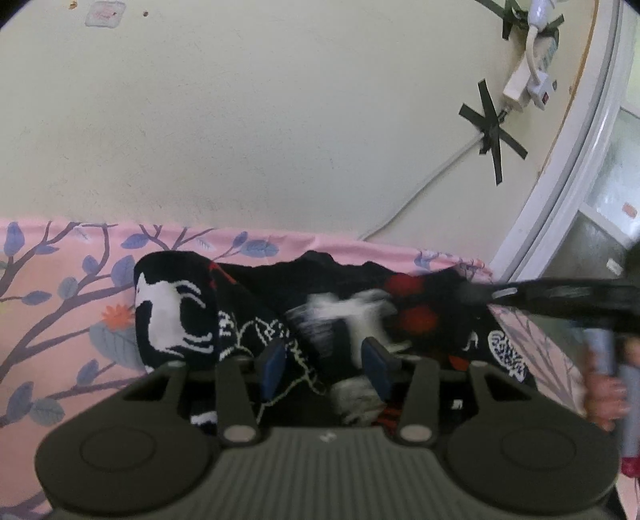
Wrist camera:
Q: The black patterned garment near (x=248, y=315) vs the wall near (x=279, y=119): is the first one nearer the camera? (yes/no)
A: yes
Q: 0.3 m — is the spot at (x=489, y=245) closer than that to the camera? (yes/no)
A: no
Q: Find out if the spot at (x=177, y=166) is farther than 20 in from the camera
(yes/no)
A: no
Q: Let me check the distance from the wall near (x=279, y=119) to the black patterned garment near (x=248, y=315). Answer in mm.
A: 197 mm
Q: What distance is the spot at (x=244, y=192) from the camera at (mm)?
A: 295 mm
